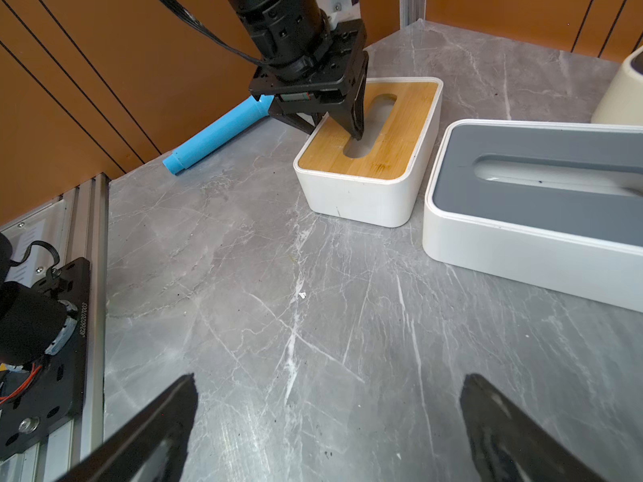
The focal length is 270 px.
Q1. At what distance from the camera does pixel (13, 302) appear?
A1. Around 257 millimetres

Q2. At what distance from the camera does pixel (177, 131) appear?
A2. Around 533 millimetres

Q3. At what distance from the camera does pixel (308, 263) appear?
A3. Around 283 millimetres

Q4. At what distance from the camera does pixel (452, 215) appear?
A4. Around 201 millimetres

